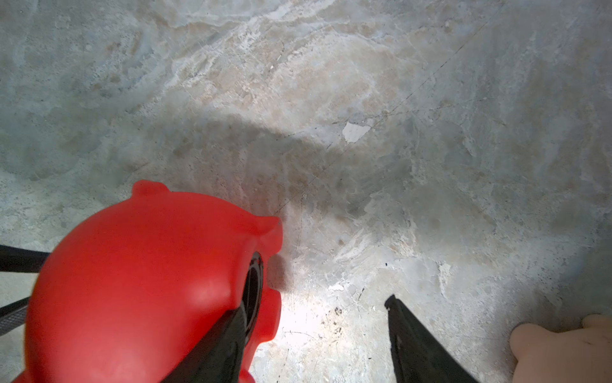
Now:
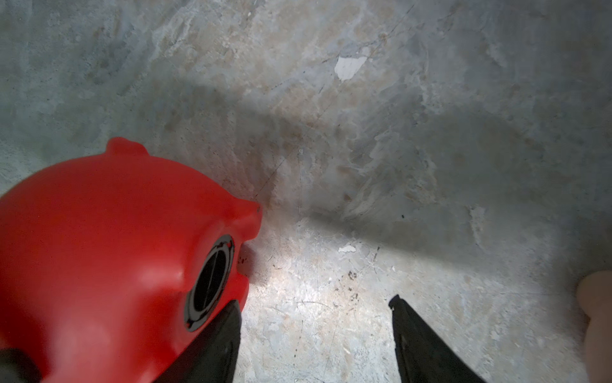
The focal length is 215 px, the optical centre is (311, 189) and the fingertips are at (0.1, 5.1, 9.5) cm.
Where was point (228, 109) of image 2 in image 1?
[240, 147]
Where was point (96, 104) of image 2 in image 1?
[100, 116]
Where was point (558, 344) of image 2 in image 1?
[494, 379]
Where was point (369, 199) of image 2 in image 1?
[360, 247]
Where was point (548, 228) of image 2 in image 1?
[494, 286]
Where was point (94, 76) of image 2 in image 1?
[101, 88]
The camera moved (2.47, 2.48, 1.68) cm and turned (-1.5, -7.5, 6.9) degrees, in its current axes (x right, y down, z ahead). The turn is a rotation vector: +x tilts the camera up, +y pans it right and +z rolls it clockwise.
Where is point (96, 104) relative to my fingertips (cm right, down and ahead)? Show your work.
In image 1: (100, 116)
Lens distortion: small
Without the rotation = (100, 116) rotated by (1.5, 7.5, -6.9) degrees = (141, 140)
Shift in x = 141 - 96 = 45 px
Pixels from centre = 141 - 311 = -170 px
Depth = (focal length * move right - pixels from centre * move ahead) / shift = (215 * 2.47 - (-170) * 1.68) / 45 = (531.05 - (-285.6)) / 45 = 816.65 / 45 = 18.1 cm
Right of the camera ~ -18.1 cm
Down from the camera ~ -6.7 cm
From the fingertips = (right, down, depth) - fingertips = (-18.1, -6.7, 18.1) - (0.1, 5.1, 9.5) = (-18.2, -11.8, 8.6) cm
Would the fingertips close on that exact spot? no
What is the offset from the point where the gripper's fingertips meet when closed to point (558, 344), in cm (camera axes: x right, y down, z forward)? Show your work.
In image 1: (494, 379)
Lens distortion: small, but non-square pixels can throw off triangulation
Depth by eye ~ 13.0 cm
Right of the camera ~ 15.0 cm
Down from the camera ~ 8.8 cm
From the fingertips = (right, down, depth) - fingertips = (15.0, 8.8, 13.0) - (0.1, 5.1, 9.5) = (14.9, 3.7, 3.5) cm
Would the fingertips close on that exact spot? no
